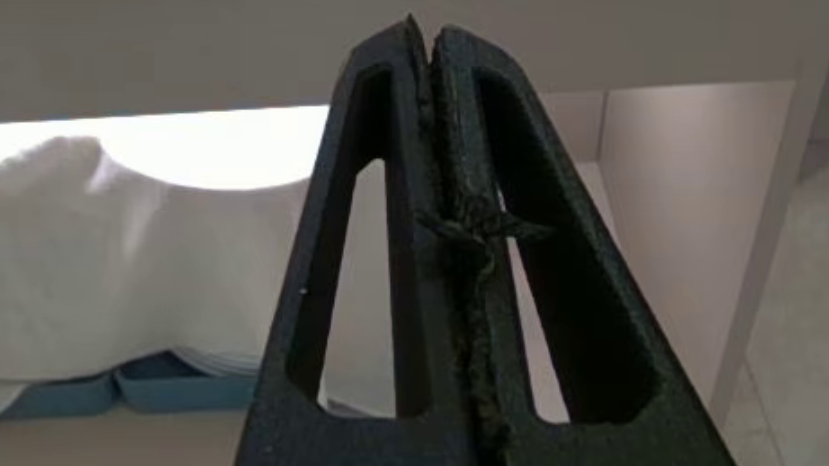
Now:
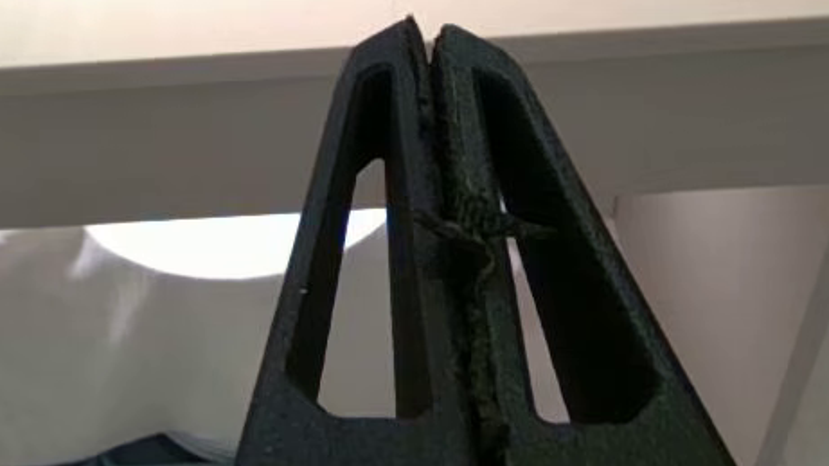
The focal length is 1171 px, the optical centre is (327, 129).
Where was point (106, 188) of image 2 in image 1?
[123, 83]
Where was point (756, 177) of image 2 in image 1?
[710, 71]
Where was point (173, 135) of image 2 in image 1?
[187, 28]
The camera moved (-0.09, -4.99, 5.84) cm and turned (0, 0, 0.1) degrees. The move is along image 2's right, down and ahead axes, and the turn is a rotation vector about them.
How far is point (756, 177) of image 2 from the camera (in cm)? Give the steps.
Match in image 1: (710, 71)
Lens distortion: small
Without the rotation = (710, 71) rotated by (0, 0, -0.1) degrees = (710, 70)
Parallax in y = 70 - 177 = -107 px
Pixels from centre = 70 - 129 = -59 px
Depth = (focal length * move down - pixels from centre * move ahead) / parallax = (1171 * (-4.99) - (-59) * 5.84) / (-107) = (-5843.29 - (-344.56)) / (-107) = -5498.73 / (-107) = 51.4 cm
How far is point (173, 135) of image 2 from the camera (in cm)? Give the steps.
Match in image 1: (187, 28)
Lens distortion: small
Without the rotation = (187, 28) rotated by (0, 0, -0.1) degrees = (187, 28)
Parallax in y = 28 - 135 = -107 px
Pixels from centre = 28 - 129 = -101 px
Depth = (focal length * move down - pixels from centre * move ahead) / parallax = (1171 * (-4.99) - (-101) * 5.84) / (-107) = (-5843.29 - (-589.84)) / (-107) = -5253.45 / (-107) = 49.1 cm
